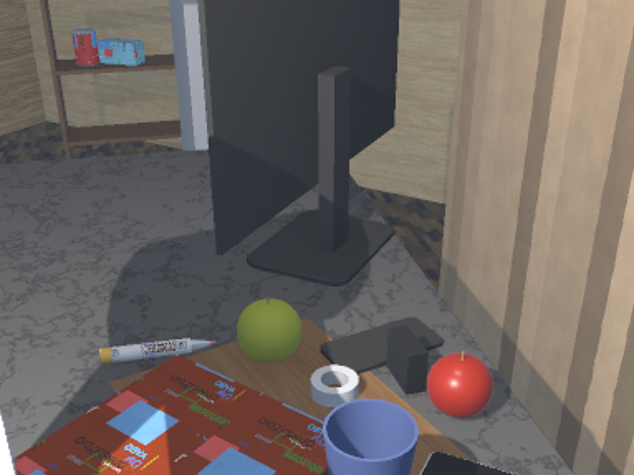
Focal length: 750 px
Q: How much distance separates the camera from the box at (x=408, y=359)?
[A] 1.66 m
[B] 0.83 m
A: [B] 0.83 m
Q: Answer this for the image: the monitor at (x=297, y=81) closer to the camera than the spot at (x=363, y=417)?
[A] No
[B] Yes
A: [A] No
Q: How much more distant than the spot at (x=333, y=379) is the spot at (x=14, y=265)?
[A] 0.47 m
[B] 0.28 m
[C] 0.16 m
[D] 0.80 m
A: [B] 0.28 m
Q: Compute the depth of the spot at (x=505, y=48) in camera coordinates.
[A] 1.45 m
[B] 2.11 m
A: [A] 1.45 m
